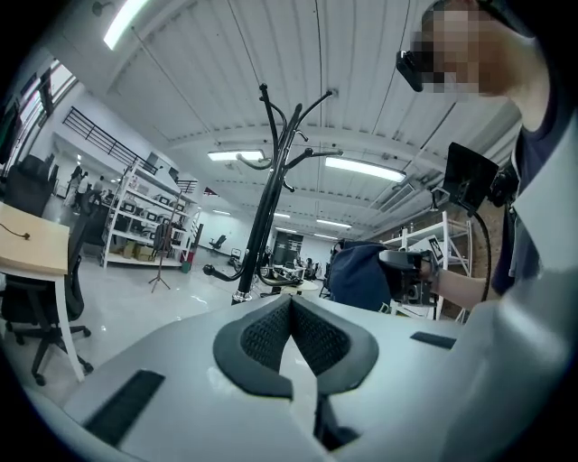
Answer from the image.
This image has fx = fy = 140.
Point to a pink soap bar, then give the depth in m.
not in this picture

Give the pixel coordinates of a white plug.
not in view

